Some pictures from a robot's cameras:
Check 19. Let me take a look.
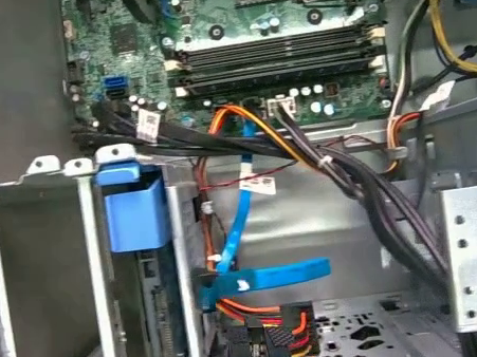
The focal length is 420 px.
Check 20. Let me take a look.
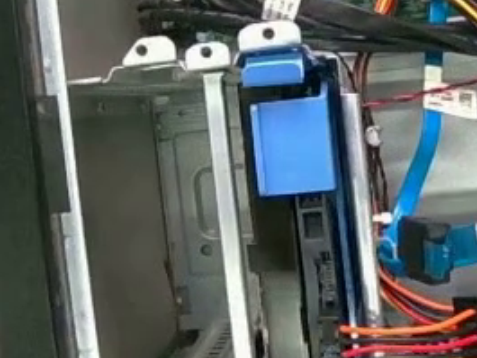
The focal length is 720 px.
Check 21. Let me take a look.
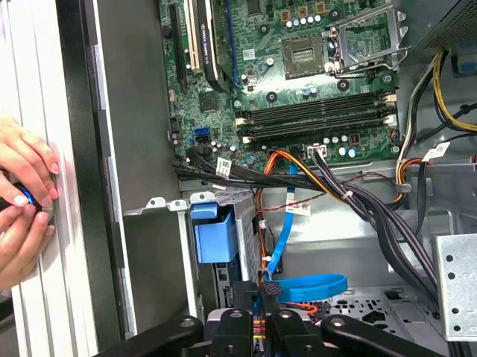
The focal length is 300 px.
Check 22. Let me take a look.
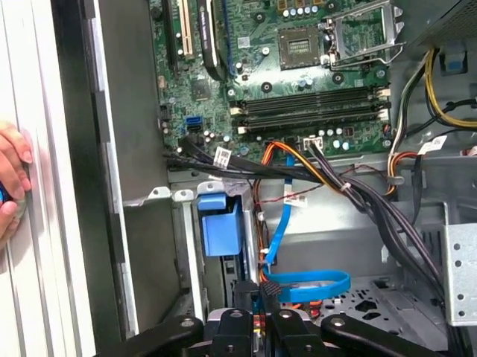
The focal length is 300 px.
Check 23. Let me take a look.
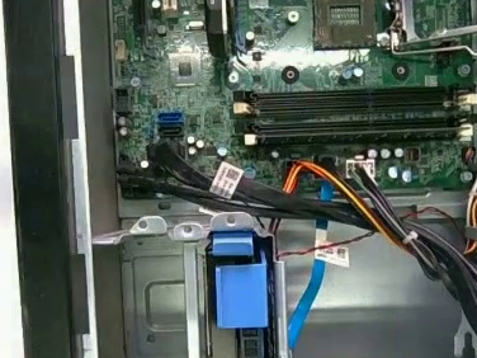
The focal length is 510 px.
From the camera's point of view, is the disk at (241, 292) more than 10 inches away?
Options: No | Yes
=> No
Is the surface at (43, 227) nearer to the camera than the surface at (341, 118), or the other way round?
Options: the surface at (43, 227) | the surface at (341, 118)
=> the surface at (43, 227)
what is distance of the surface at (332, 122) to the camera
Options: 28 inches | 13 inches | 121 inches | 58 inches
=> 13 inches
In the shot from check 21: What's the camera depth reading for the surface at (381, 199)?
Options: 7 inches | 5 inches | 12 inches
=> 12 inches
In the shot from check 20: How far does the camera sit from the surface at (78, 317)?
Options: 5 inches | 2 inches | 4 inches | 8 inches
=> 8 inches
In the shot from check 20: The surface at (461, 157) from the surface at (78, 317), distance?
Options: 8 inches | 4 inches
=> 8 inches
